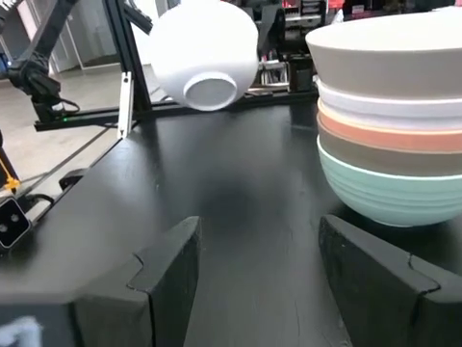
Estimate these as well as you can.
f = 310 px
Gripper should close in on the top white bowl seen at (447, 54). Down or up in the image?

up

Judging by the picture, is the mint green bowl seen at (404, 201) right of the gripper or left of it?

right

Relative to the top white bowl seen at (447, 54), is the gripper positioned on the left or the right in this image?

left

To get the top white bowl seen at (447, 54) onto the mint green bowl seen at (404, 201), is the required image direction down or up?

down

